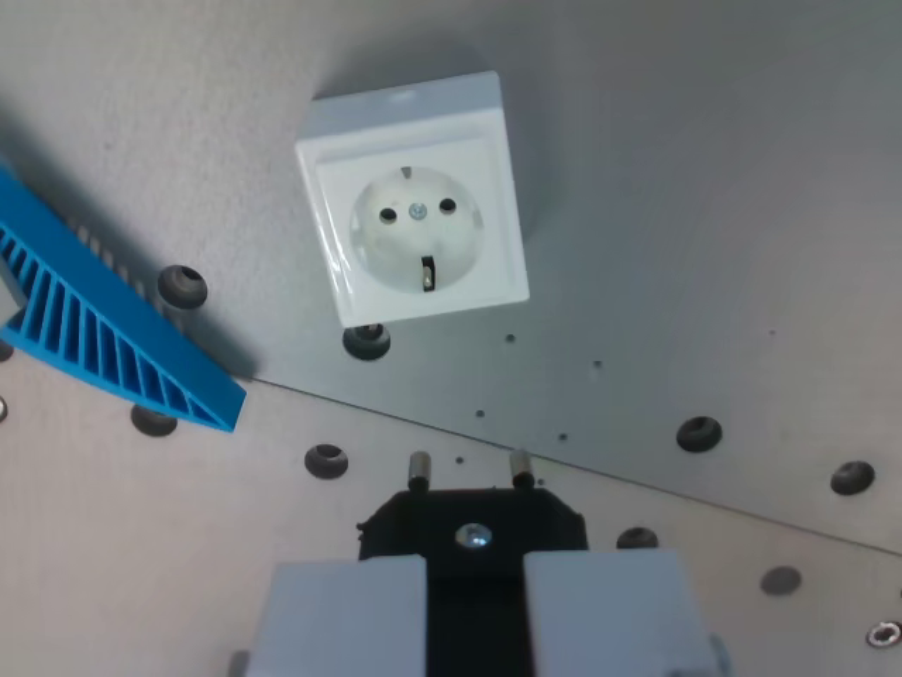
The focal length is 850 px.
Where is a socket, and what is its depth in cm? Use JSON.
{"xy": [405, 165], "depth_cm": 24.3}
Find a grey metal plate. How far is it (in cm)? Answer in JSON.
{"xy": [706, 148], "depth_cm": 29.1}
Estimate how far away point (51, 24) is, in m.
0.272
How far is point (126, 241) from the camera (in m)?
0.307
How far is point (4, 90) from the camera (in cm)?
28.2
